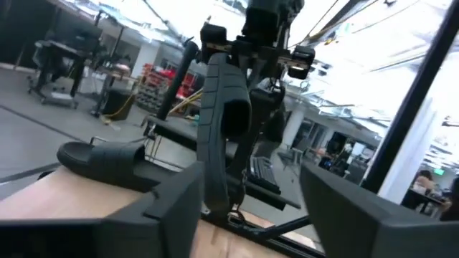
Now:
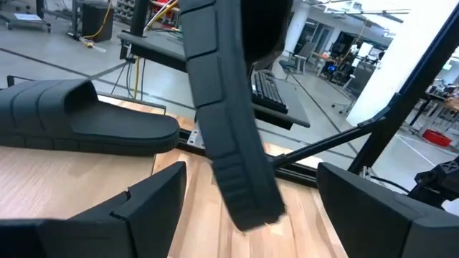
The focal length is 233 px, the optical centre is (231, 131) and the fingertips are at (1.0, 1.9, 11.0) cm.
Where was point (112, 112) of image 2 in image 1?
[154, 168]
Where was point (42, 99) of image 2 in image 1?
[122, 152]
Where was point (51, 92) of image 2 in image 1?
[127, 149]
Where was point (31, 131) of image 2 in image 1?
[110, 171]
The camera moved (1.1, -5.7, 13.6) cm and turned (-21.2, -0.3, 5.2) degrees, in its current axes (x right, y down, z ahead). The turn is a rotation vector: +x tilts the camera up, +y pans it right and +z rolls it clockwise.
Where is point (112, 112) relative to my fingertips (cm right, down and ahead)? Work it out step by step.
Same point in image 1: (154, 168)
Lens distortion: small
Corrected for the turn = (154, 168) rotated by (21.2, 0.3, -5.2) degrees = (155, 88)
Shift in x = 155 − 112 = 43 px
Pixels from centre = 155 − 231 = -76 px
Depth = (focal length × move right − pixels from centre × move ahead) / shift = (233 × 1.1 − (-76) × 13.6) / 43 = (256.3 − (-1033.6)) / 43 = 1289.9 / 43 = 30.0 cm
Right of the camera = (x − centre x) × depth / focal length = (112 − 231) × 30.0 / 233 = -15.3 cm
Down from the camera = (y − centre y) × depth / focal length = (112 − 131) × 30.0 / 233 = -2.4 cm
From the fingertips = (right, down, depth) − fingertips = (-15.3, -2.4, 30.0) − (1.0, 1.9, 11.0) = (-16.3, -4.3, 19.0) cm
Would closing now pinch that exact spot? no
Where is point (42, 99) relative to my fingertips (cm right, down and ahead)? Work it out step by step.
Same point in image 1: (122, 152)
Lens distortion: small
Corrected for the turn = (122, 152) rotated by (21.2, 0.3, -5.2) degrees = (119, 74)
Shift in x = 119 − 42 = 77 px
Pixels from centre = 119 − 231 = -112 px
Depth = (focal length × move right − pixels from centre × move ahead) / shift = (233 × 1.1 − (-112) × 13.6) / 77 = (256.3 − (-1523.2)) / 77 = 1779.5 / 77 = 23.1 cm
Right of the camera ≈ -19.0 cm
Down from the camera ≈ -3.3 cm
From the fingertips = (right, down, depth) − fingertips = (-19.0, -3.3, 23.1) − (1.0, 1.9, 11.0) = (-20.0, -5.2, 12.1) cm
Would closing now pinch that exact spot? no
